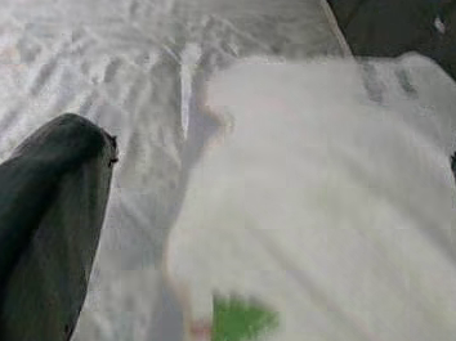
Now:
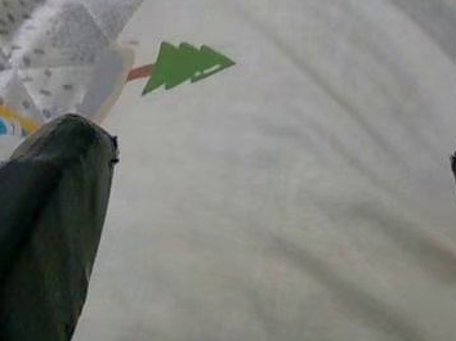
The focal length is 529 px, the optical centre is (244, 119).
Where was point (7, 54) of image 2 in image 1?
hidden
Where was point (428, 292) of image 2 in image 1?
out of view
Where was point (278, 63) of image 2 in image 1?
[316, 315]
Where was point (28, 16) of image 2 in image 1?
hidden
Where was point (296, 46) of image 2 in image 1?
[327, 290]
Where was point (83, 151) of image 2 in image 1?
on the gripper
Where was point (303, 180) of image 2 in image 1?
out of view
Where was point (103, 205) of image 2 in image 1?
on the gripper
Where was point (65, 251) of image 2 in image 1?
on the gripper
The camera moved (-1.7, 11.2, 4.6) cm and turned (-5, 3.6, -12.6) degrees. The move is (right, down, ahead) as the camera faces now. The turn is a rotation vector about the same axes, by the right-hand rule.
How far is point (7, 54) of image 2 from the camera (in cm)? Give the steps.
Match in image 1: hidden, so can't triangulate
Depth by eye ~ 39.2 cm
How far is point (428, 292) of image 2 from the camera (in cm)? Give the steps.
Match in image 1: out of view, so can't triangulate
Depth by eye ~ 17.6 cm
